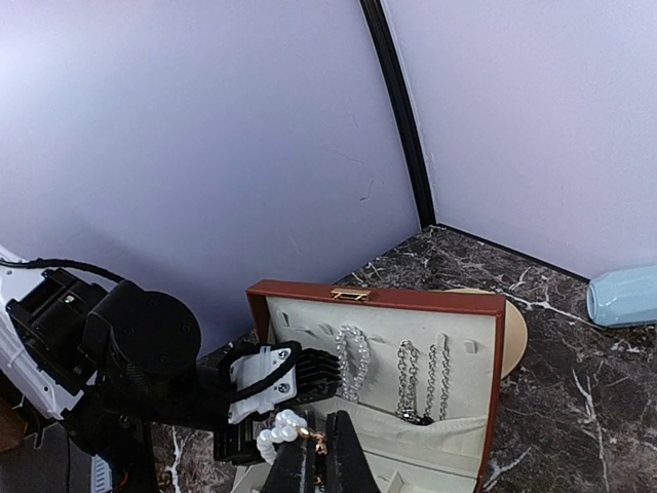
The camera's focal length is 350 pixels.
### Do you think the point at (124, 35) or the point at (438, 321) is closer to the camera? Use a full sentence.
Of the point at (124, 35) and the point at (438, 321), the camera is closer to the point at (438, 321).

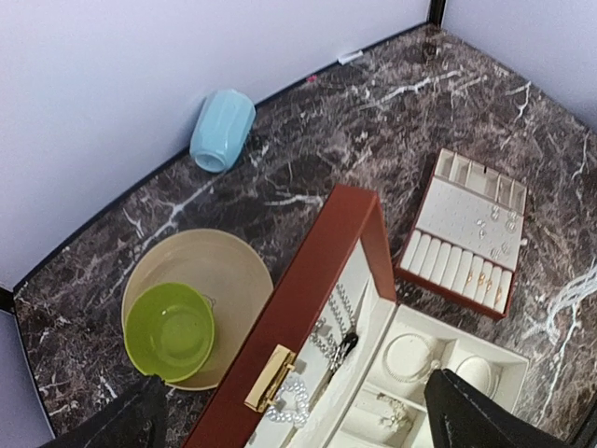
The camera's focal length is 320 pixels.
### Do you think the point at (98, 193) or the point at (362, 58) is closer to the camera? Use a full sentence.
Of the point at (98, 193) and the point at (362, 58), the camera is closer to the point at (98, 193).

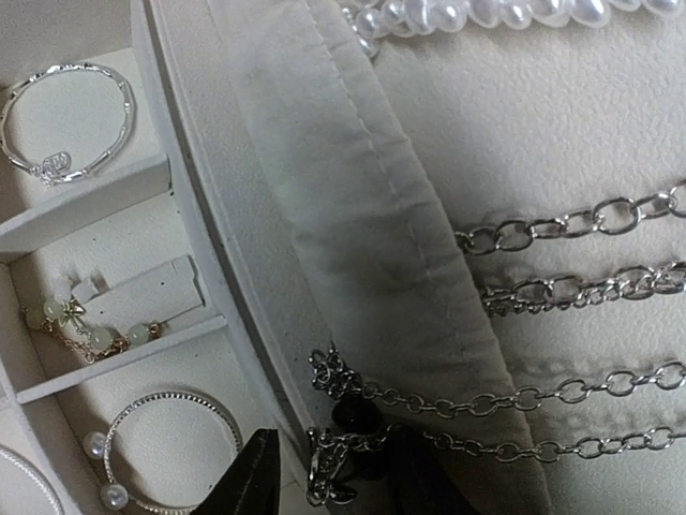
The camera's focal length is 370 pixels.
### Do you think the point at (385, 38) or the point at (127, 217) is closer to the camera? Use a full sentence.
Of the point at (385, 38) and the point at (127, 217), the camera is closer to the point at (385, 38).

